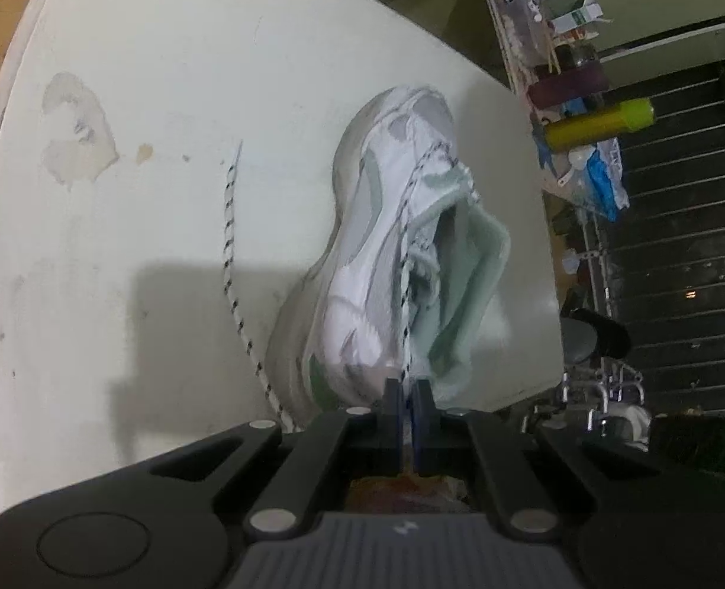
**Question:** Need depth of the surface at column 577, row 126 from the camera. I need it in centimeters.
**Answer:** 78.9 centimeters.

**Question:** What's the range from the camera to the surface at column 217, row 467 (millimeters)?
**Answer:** 76 millimeters.

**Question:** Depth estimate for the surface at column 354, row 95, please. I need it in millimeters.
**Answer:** 327 millimeters.

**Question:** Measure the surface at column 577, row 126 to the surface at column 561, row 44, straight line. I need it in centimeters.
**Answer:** 24.0 centimeters.

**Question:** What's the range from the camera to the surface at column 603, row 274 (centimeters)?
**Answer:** 197.7 centimeters.

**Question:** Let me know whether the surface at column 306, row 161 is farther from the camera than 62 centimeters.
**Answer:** Nope.

